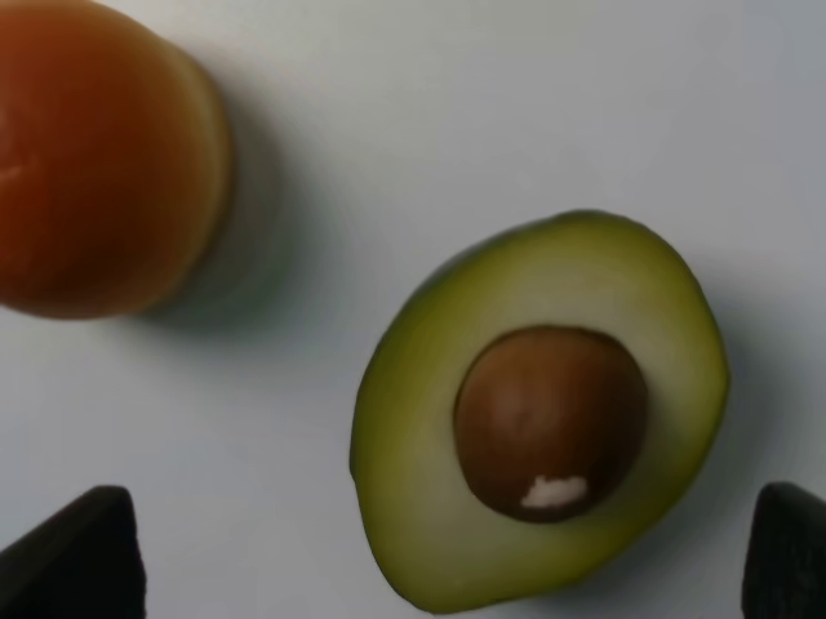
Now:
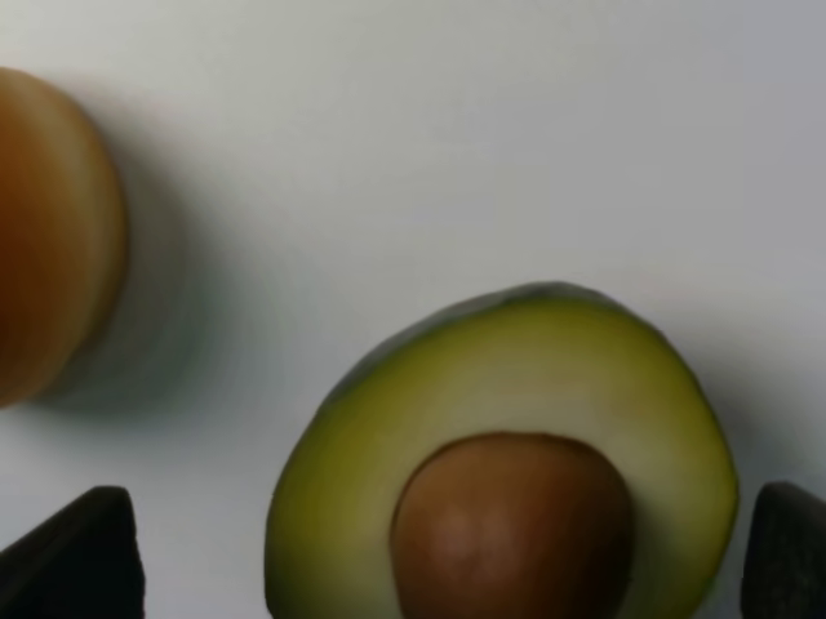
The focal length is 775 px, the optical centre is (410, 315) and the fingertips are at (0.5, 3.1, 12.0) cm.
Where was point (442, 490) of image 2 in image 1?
[502, 367]
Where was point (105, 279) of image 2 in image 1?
[218, 210]
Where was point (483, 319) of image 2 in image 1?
[540, 232]
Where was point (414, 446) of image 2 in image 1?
[478, 336]
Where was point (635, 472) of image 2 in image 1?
[649, 362]
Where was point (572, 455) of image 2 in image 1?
[601, 345]
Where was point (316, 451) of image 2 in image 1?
[399, 334]
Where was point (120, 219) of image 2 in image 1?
[230, 164]
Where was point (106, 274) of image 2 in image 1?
[219, 206]
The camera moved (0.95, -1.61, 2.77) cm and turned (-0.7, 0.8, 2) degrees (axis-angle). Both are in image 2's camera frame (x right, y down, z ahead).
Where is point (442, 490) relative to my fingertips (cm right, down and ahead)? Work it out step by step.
Match in image 1: (502, 367)
Lens distortion: small
With the camera's turn undone = (502, 367) rotated by (0.7, -0.8, -2) degrees = (493, 354)
Shift in y = 354 - 490 = -136 px
Pixels from centre = 354 - 315 = 39 px
Depth = (focal length * move down - pixels from centre * move ahead) / shift = (775 * (-1.61) - 39 * 2.77) / (-136) = (-1247.75 - 108.03) / (-136) = -1355.78 / (-136) = 10.0 cm
Right of the camera = (x - centre x) * depth / focal length = (442 - 410) * 10.0 / 775 = 0.4 cm
Down from the camera = (y - centre y) * depth / focal length = (490 - 315) * 10.0 / 775 = 2.3 cm
Offset = (right, down, depth) - fingertips = (0.4, 2.3, 10.0) - (0.5, 3.1, 12.0) = (-0.1, -0.8, -2.0) cm
Between the fingers? maybe
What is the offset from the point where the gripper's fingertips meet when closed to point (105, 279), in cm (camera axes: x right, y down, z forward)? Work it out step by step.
Match in image 1: (218, 210)
Lens distortion: small
With the camera's turn undone = (218, 210) rotated by (0.7, -0.8, -2) degrees = (202, 207)
Shift in x = 202 - 105 = 97 px
Pixels from centre = 202 - 410 = -208 px
Depth = (focal length * move right - pixels from centre * move ahead) / shift = (775 * 0.95 - (-208) * 2.77) / 97 = (736.25 - (-576.16)) / 97 = 1312.41 / 97 = 13.5 cm
Right of the camera = (x - centre x) * depth / focal length = (105 - 410) * 13.5 / 775 = -5.3 cm
Down from the camera = (y - centre y) * depth / focal length = (279 - 315) * 13.5 / 775 = -0.6 cm
Offset = (right, down, depth) - fingertips = (-5.3, -0.6, 13.5) - (0.5, 3.1, 12.0) = (-5.8, -3.7, 1.5) cm
Between the fingers? no
